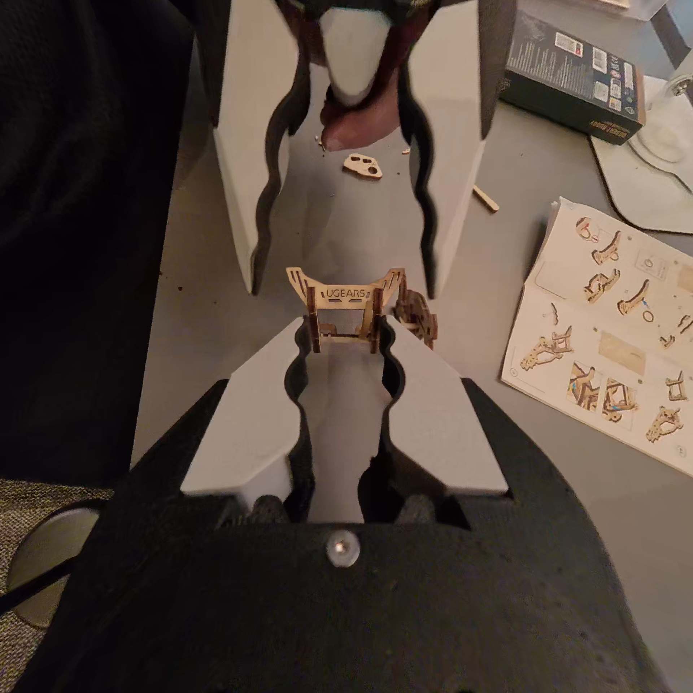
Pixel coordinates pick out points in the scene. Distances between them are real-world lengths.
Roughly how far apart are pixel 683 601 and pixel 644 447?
9.3cm

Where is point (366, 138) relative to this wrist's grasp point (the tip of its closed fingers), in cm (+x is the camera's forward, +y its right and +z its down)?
(1.1, 1.1, -10.2)

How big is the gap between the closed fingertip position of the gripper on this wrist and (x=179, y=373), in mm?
107

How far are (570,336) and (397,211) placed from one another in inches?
6.62

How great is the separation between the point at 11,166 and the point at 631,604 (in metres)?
0.407

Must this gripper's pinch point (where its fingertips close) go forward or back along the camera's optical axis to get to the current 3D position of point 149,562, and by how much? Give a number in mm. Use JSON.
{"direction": "back", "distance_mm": 102}

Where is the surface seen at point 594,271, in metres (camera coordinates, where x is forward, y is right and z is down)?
(0.236, 0.201, -0.061)

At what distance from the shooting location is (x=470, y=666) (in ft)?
0.125

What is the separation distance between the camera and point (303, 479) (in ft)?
0.550

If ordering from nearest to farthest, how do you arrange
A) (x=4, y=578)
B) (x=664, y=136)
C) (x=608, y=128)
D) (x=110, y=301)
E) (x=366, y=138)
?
(x=366, y=138)
(x=110, y=301)
(x=608, y=128)
(x=664, y=136)
(x=4, y=578)

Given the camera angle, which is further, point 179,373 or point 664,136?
point 664,136

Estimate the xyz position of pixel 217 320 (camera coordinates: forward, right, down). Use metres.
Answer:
(0.187, -0.083, -0.017)

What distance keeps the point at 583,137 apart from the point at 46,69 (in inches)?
17.04

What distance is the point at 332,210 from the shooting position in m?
0.226

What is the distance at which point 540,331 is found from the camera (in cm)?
22.4

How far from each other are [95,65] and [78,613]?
23.1 cm

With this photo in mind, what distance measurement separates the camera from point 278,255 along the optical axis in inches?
8.16

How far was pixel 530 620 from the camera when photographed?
0.137ft

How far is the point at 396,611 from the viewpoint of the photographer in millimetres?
43

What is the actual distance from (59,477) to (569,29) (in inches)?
27.86

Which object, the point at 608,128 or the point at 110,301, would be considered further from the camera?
the point at 608,128

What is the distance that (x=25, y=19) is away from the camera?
0.389 ft

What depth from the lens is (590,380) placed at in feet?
0.722

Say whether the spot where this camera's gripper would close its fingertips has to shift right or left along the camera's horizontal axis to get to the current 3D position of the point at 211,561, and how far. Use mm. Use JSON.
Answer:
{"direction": "left", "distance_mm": 23}

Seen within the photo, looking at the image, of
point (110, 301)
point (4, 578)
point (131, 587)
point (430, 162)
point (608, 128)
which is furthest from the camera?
point (4, 578)

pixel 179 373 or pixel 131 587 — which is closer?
pixel 131 587

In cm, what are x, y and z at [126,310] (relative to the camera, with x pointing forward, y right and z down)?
(18.6, -14.0, -2.3)
